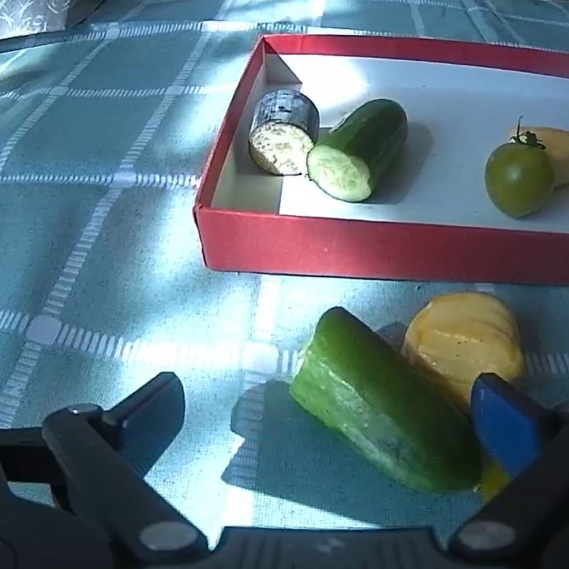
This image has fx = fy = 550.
Q: With y growing downward, would a filter keeping objects whose y is smaller than the y of the green tomato located at <518, 171> keep the cut cucumber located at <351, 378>?
A: no
Q: Suppose a cable pulls the green tomato located at <518, 171> and the cut cucumber toward the lens at the same speed. Does the cut cucumber arrive first?
A: yes
Q: To narrow the gap between the cut cucumber and the green tomato located at <518, 171> by nudging only the green tomato located at <518, 171>, which side of the green tomato located at <518, 171> do you touch, right or left, in the camera's view?
A: right
Q: If you were moving the green tomato located at <518, 171> instead, would you move it right or left, as the camera sees it, to put it dead centre?
A: left
Q: If the green tomato located at <518, 171> and the cut cucumber were lined up directly in front of the lens without changing how far each is from it, which would be at least partly hidden, the cut cucumber or the green tomato located at <518, 171>?
A: the green tomato
Q: Turn the image a quarter turn counterclockwise. Which of the cut cucumber or the green tomato located at <518, 171> would then be further right?
A: the cut cucumber
